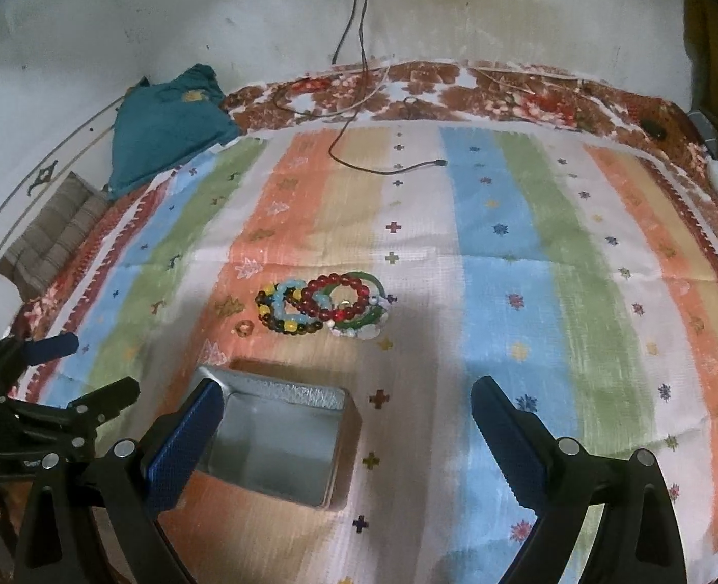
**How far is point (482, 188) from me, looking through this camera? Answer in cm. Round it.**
roughly 44 cm

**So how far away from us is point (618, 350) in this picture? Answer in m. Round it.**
roughly 0.25 m

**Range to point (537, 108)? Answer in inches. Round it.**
roughly 24 in

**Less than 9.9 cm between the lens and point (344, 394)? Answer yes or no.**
no

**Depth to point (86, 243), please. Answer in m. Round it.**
roughly 0.55 m

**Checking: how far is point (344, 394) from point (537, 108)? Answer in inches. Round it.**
roughly 32 in

